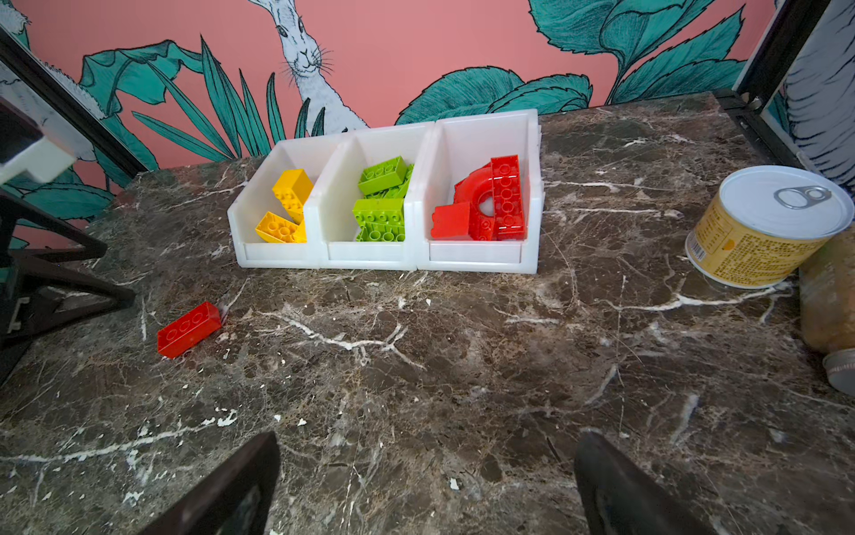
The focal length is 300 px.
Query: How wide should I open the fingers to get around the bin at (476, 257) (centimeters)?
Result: 13.1cm or so.
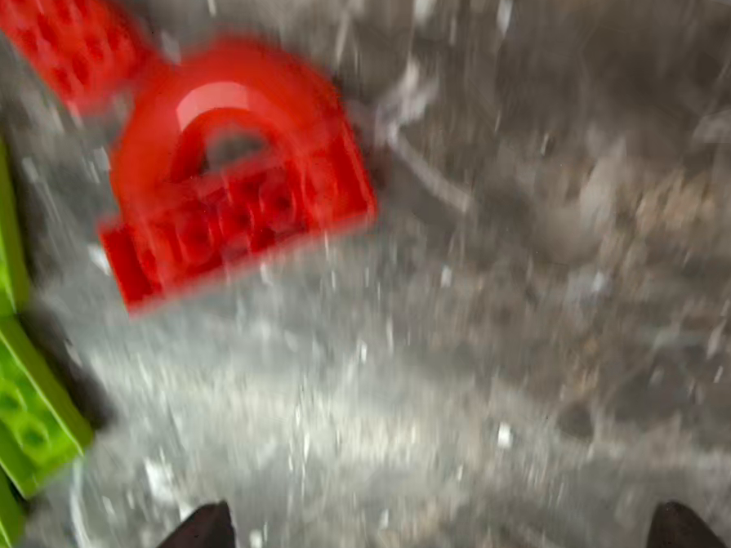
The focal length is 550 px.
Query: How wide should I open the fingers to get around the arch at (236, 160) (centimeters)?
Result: 8.7cm or so.
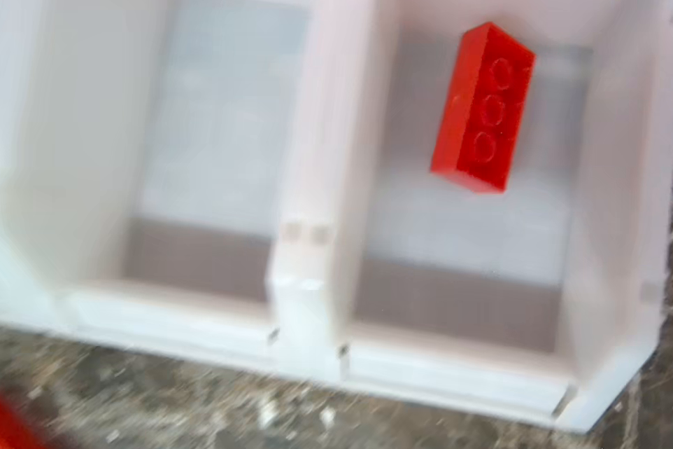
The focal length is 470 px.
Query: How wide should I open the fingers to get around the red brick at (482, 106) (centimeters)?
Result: 3.5cm or so.
